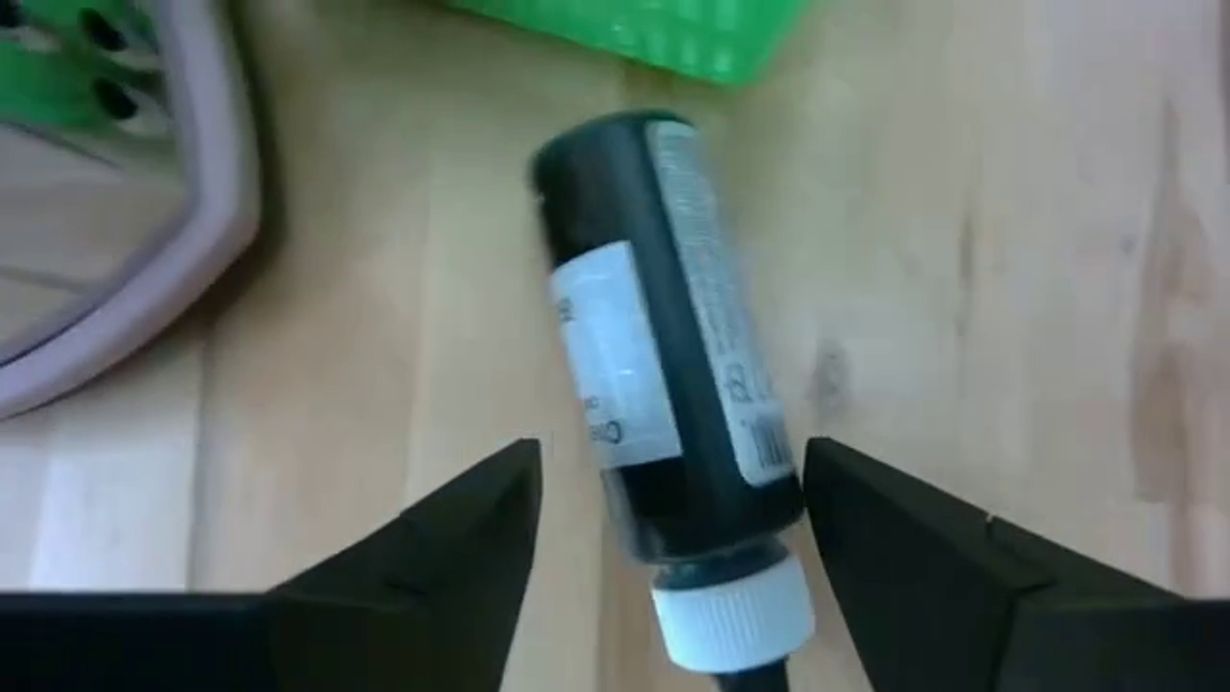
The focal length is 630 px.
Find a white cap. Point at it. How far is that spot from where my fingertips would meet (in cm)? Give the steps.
Where the fingertips would meet: at (678, 461), depth ≈ 11.0 cm
White cap: at (735, 616), depth ≈ 9.4 cm
Ahead = object depth - fingertip depth = 9.4 - 11.0 = -1.6 cm
Right of the fingertips ≈ 0.7 cm
Down from the fingertips ≈ 2.1 cm
Straight-line distance = sqrt(ahead^2 + right^2 + down^2) = sqrt((-1.6)^2 + 0.7^2 + 2.1^2) = 2.7 cm
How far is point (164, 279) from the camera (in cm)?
12.2
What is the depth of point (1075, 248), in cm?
13.0
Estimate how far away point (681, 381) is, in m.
0.099
